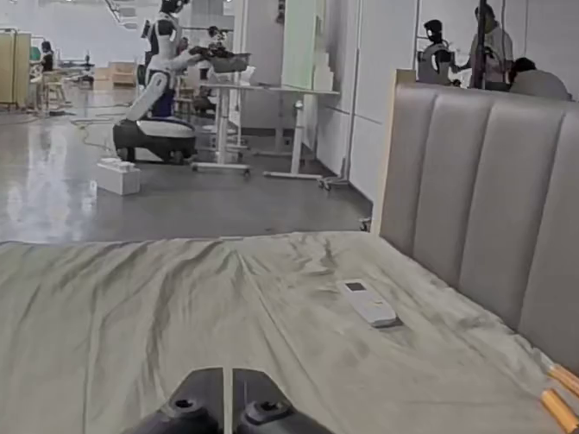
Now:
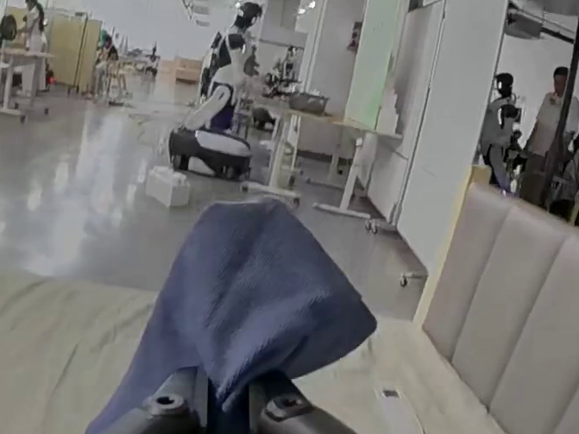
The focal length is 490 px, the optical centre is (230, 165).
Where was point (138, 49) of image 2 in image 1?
[71, 61]
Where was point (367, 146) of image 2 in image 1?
[307, 109]
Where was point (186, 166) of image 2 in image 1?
[133, 156]
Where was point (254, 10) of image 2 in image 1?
out of view
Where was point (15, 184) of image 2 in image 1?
out of view
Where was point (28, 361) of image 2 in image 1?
out of view
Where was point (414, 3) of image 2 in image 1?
out of view
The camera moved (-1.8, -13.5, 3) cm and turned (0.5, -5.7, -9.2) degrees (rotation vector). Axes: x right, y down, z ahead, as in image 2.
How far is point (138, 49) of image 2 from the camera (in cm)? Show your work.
In image 1: (71, 61)
Lens distortion: too large to triangulate
Depth by eye ≈ 703.4 cm
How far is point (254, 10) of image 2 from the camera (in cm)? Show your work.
In image 1: out of view, so can't triangulate
Depth by eye ≈ 426.9 cm
